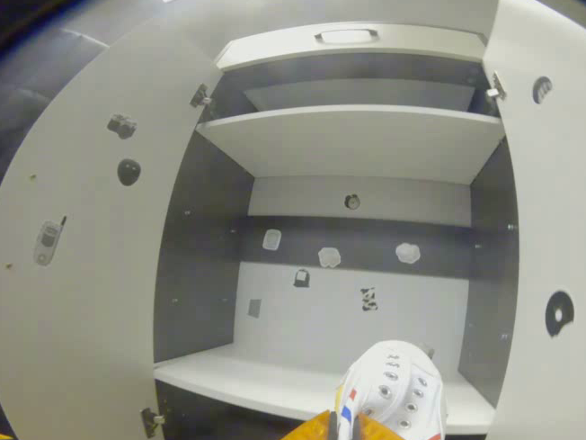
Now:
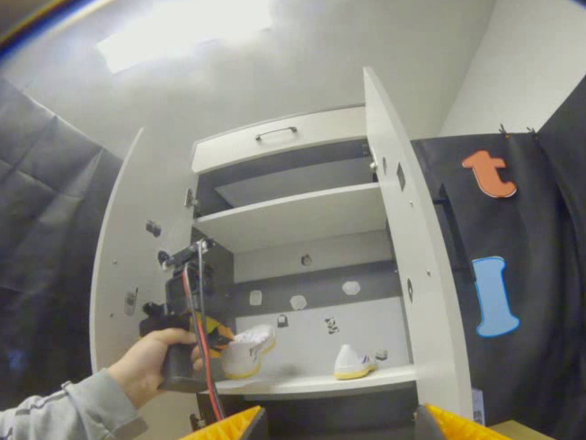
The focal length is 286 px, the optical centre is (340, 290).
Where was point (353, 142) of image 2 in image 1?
[459, 63]
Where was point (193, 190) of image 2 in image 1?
[209, 87]
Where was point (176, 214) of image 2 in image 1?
[171, 113]
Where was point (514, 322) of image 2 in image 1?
hidden
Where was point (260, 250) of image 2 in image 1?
[292, 178]
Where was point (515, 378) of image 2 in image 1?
hidden
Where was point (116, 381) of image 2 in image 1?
moved
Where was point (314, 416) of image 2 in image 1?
hidden
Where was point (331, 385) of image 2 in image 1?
hidden
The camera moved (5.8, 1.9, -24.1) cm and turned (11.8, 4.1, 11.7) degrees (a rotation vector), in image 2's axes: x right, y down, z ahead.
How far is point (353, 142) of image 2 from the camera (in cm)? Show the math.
Match in image 1: (459, 63)
Lens distortion: too large to triangulate
Depth ≈ 64.7 cm
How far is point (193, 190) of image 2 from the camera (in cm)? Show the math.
Match in image 1: (209, 87)
Lens distortion: too large to triangulate
Depth ≈ 63.2 cm
